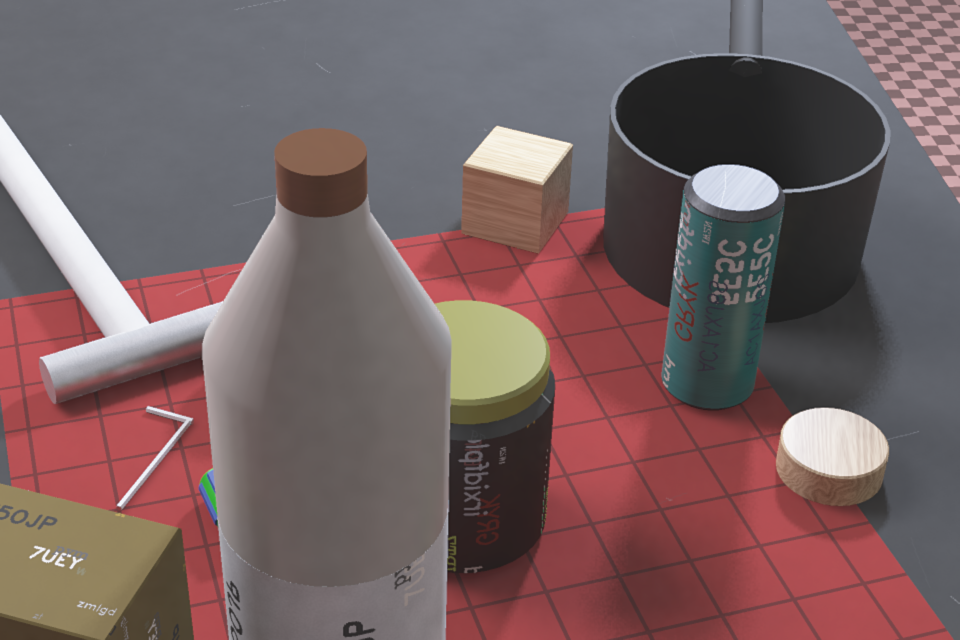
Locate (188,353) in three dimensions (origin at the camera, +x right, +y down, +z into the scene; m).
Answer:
(-0.166, 0.019, 0.922)

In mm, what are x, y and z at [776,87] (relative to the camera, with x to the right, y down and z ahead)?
(194, -152, 1062)

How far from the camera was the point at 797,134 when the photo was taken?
107.2cm

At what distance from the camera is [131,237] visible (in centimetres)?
103.7

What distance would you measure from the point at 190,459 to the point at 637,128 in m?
0.375

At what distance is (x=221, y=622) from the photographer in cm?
77.6

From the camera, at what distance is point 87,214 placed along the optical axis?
1057 millimetres

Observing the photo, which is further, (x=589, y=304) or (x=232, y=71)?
(x=232, y=71)

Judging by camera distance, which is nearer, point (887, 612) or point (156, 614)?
point (156, 614)

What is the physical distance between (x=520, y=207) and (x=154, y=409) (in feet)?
0.877

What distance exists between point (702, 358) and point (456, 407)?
200mm

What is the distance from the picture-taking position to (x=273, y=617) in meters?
0.602

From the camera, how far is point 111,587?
574mm

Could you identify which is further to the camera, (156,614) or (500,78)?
(500,78)

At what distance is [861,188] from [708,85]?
15.8cm

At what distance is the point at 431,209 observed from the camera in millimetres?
1073

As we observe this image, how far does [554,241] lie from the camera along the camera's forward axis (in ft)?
3.432
